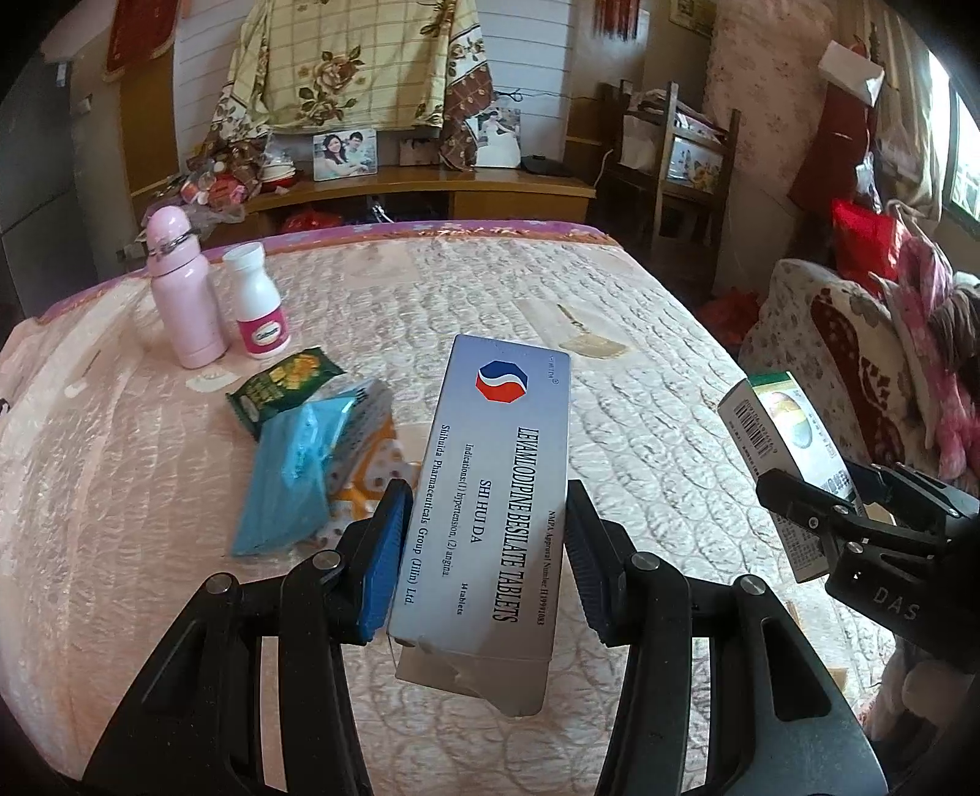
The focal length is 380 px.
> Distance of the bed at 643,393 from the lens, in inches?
It's about 12.5 inches away.
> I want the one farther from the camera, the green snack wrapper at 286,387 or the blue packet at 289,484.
The green snack wrapper is the more distant one.
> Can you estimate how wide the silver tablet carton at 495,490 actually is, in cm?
4.2 centimeters, roughly.
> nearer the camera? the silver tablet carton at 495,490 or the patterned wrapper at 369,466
It looks like the silver tablet carton is nearer.
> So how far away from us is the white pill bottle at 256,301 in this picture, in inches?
The depth is 11.2 inches.
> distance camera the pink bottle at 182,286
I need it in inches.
9.9 inches.
